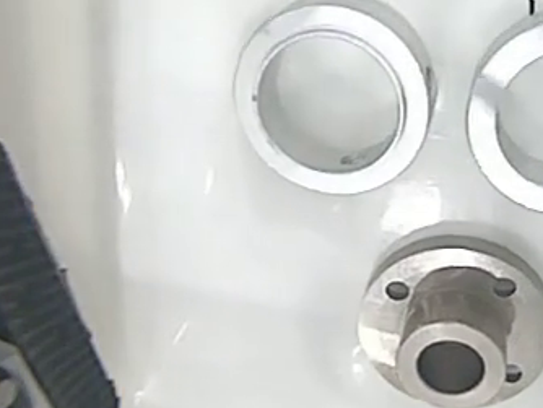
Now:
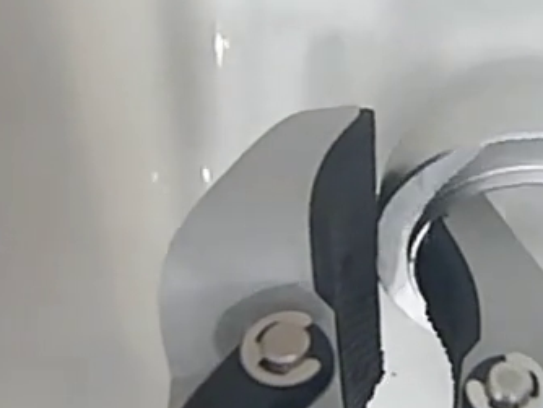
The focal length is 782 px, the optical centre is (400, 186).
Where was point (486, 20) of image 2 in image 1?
out of view
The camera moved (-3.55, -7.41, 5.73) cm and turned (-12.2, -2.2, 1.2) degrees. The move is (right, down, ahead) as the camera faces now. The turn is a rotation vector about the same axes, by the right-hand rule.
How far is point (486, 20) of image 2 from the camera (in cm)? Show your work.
Same point in image 1: out of view, so can't triangulate
Depth ≈ 11.7 cm
